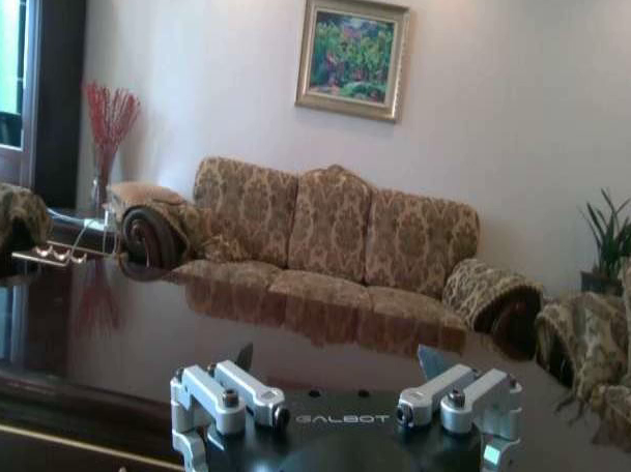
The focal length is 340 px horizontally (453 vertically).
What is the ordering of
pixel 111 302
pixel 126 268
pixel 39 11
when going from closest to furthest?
pixel 111 302 → pixel 126 268 → pixel 39 11

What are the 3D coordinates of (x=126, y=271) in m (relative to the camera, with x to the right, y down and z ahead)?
(-0.749, 0.106, 1.330)

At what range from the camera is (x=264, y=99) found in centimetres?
271.4

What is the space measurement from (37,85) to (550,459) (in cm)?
323.2

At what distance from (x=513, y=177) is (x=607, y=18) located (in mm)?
1082

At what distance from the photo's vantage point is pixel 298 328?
1.080 meters

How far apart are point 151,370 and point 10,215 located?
118.3cm

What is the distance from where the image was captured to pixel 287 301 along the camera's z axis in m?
1.346

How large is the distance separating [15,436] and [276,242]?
1785 mm

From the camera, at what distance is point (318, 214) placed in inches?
94.51

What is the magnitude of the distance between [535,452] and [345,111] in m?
2.273

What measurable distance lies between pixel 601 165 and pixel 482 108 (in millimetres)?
941

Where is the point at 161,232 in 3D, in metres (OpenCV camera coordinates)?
(-0.854, -0.015, 1.859)

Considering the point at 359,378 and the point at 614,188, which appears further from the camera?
the point at 614,188

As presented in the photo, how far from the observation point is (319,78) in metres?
2.668

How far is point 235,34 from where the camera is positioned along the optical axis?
2713 mm

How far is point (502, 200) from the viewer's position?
259.7cm

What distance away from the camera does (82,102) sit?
2.821 metres

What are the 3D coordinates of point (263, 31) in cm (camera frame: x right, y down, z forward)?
(-41.3, -122.3, 269.6)

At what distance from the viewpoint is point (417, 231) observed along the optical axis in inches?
91.34

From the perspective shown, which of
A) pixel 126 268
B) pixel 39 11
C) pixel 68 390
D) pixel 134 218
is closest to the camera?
pixel 68 390

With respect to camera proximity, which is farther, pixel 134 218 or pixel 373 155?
pixel 373 155

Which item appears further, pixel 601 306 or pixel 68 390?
pixel 601 306
